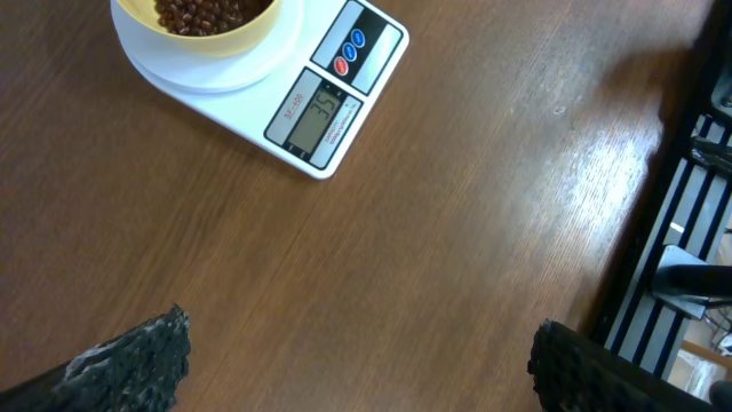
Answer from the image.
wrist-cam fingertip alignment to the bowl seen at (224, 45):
9.6 centimetres to the left, then 6.0 centimetres up
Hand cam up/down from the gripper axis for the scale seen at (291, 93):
up
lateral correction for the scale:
left
